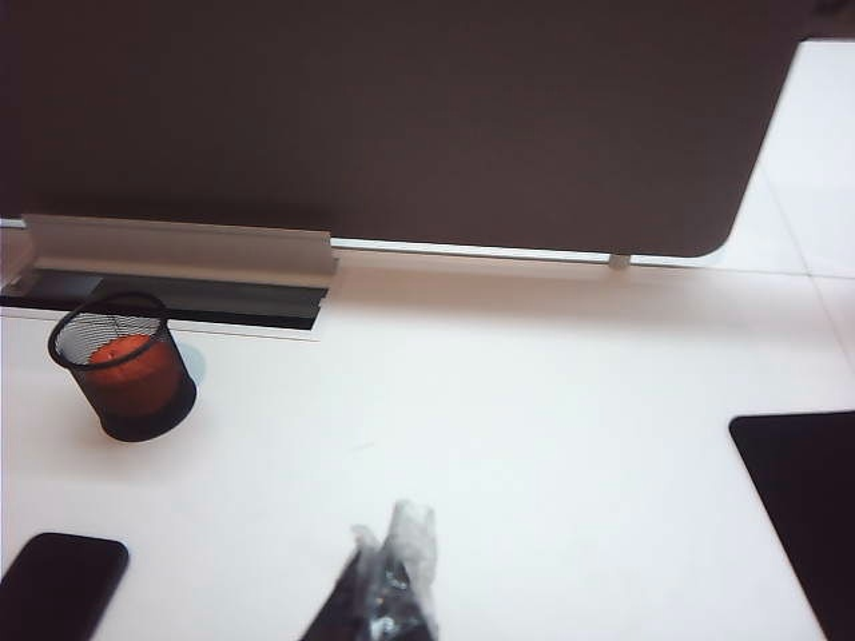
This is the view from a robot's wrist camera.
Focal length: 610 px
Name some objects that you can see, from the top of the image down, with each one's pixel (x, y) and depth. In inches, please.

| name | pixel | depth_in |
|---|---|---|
| black mesh pen holder | [120, 350] | 20.1 |
| black tablet | [802, 468] | 19.0 |
| black smartphone | [58, 586] | 16.7 |

